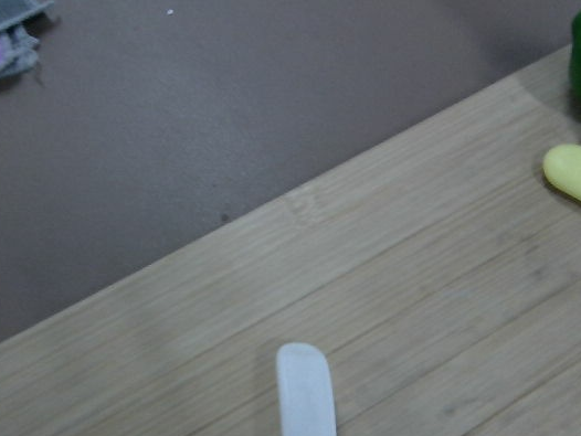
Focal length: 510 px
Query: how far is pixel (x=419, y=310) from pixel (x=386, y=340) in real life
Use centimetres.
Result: 1.7
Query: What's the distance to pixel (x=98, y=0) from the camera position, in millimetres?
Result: 272
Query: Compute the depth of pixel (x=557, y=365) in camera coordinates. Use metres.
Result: 0.183
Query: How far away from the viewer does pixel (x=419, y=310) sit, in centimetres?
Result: 19.0
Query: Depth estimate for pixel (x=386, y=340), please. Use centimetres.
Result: 18.6
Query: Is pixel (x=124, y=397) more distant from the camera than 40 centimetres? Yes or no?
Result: No.
